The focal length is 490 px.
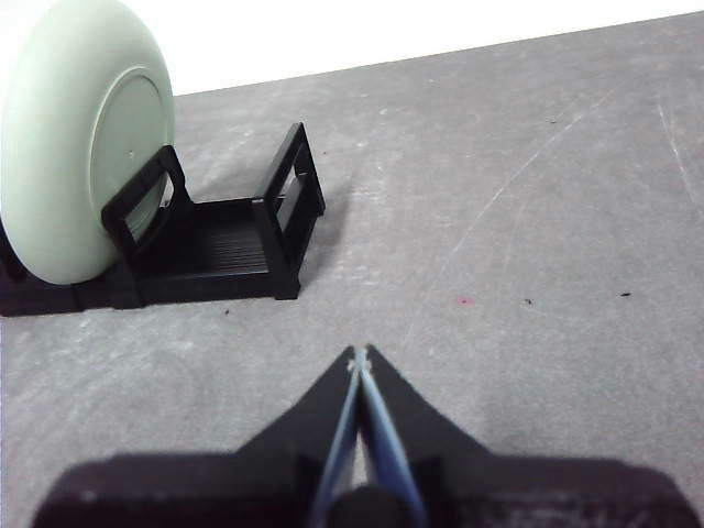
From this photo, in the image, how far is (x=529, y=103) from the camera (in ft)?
1.689

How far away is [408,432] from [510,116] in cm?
47.2

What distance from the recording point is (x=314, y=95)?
669mm

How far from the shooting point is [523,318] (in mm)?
283

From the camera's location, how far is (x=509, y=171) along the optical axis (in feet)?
1.362

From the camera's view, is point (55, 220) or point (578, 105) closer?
point (55, 220)

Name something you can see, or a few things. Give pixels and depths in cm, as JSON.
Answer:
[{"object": "green plate", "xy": [83, 154], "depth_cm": 28.7}]

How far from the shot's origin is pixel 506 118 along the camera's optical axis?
0.498m

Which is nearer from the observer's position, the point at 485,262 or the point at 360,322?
the point at 360,322

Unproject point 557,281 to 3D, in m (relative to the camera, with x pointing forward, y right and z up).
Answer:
(0.302, 0.119, -0.011)

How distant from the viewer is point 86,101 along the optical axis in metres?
0.280

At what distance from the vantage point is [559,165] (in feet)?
1.333

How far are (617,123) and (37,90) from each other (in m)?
0.438

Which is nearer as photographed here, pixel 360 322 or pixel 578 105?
pixel 360 322

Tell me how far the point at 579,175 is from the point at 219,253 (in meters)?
0.289

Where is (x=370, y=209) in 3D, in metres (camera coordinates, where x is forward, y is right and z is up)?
(0.410, 0.008, 0.044)

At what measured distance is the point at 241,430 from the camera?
0.848 ft

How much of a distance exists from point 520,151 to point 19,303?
0.421 meters
